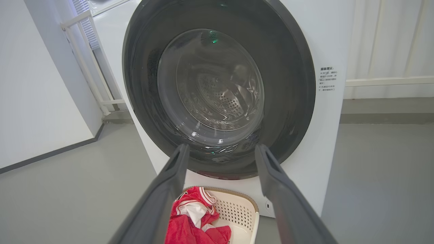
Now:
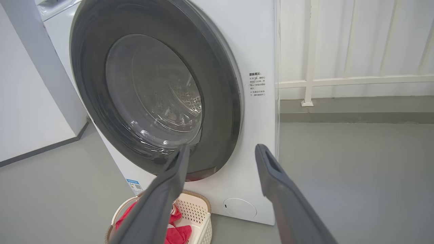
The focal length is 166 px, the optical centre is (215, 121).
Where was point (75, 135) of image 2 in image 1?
[93, 135]
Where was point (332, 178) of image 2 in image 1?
[368, 178]
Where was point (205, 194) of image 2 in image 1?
[249, 193]
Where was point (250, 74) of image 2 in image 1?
[321, 69]
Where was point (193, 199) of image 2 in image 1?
[234, 199]
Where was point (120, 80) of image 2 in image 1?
[170, 77]
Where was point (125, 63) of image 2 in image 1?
[179, 59]
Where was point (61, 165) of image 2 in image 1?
[81, 166]
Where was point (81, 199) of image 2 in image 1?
[108, 200]
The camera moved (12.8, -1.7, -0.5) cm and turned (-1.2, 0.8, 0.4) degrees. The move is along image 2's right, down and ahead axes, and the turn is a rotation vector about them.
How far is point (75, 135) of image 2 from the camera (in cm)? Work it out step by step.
Match in image 1: (93, 135)
Lens distortion: small
With the camera's turn undone = (93, 135) rotated by (1.2, -0.8, -0.4) degrees = (90, 132)
Disparity in x = 90 - 75 = 15 px
Pixels from centre = 90 - 215 = -125 px
Depth = (focal length × move right - pixels from centre × move ahead) / disparity = (166 × 12.8 - (-125) × (-0.5)) / 15 = (2124.8 - 62.5) / 15 = 2062.3 / 15 = 137.5 cm
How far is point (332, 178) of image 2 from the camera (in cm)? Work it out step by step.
Match in image 1: (368, 178)
Lens distortion: too large to triangulate
Depth ≈ 62.6 cm
